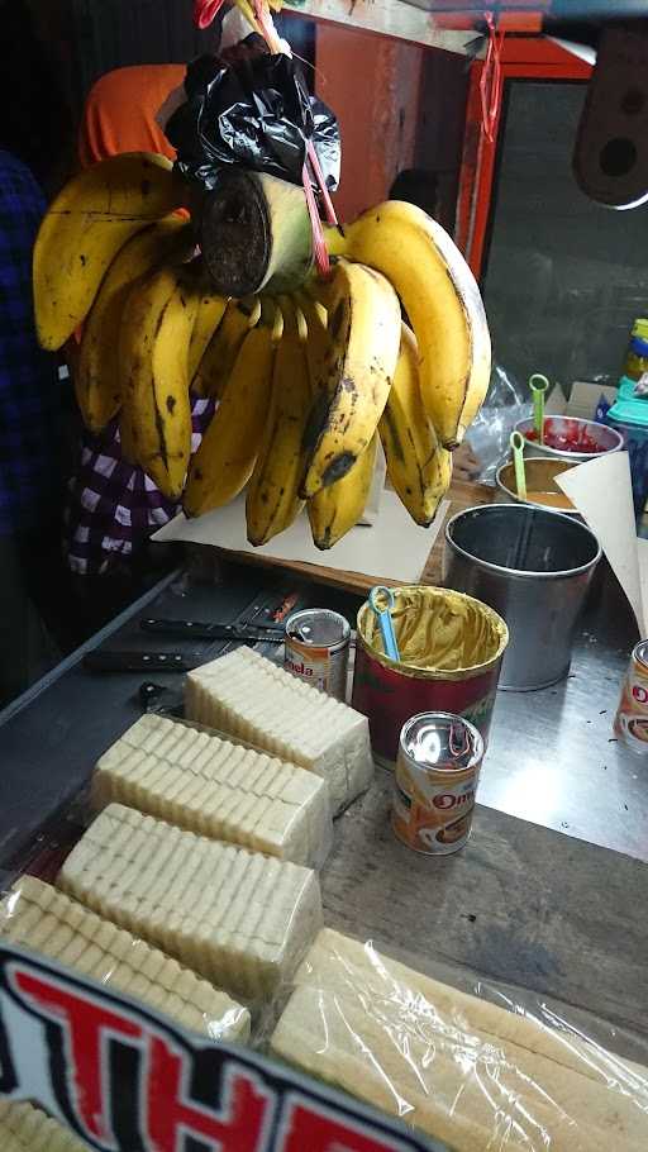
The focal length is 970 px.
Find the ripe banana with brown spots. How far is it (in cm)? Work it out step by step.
Position in the image: (428, 306)
Edges: (382, 205), (473, 418)
Size in pixels = sqrt((473 - 382)^2 + (418 - 205)^2) = 232 px
True size ≈ 16.9 cm
Distance from the camera = focal length * true size / size in pixels = 970 * 16.9 / 232 = 70.7 cm
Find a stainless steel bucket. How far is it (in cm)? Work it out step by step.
Position in the image: (524, 582)
Edges: (498, 504), (557, 680)
Size in pixels = sqrt((557 - 498)^2 + (680 - 504)^2) = 186 px
True size ≈ 22.9 cm
Distance from the camera = focal length * true size / size in pixels = 970 * 22.9 / 186 = 119.4 cm
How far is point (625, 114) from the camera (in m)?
0.98
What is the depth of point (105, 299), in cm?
74.4
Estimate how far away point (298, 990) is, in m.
0.75
